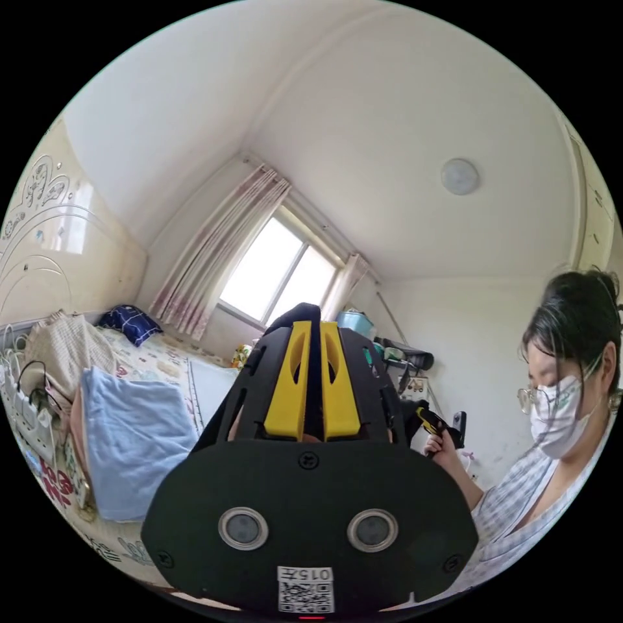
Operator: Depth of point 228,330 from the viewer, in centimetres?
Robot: 208
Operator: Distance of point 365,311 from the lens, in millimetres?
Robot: 3355
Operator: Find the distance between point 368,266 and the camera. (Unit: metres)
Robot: 3.12
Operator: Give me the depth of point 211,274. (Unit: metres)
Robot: 1.79
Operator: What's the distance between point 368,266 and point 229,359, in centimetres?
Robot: 269
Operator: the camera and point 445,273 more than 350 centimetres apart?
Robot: Nope.
